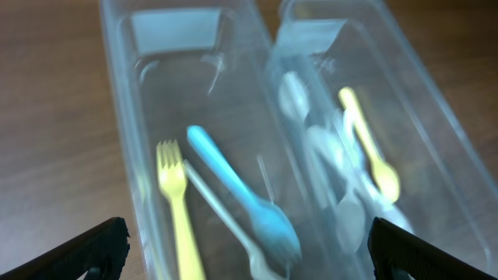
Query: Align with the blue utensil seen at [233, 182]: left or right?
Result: left
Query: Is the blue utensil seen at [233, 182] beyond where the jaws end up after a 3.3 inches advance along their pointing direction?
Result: yes
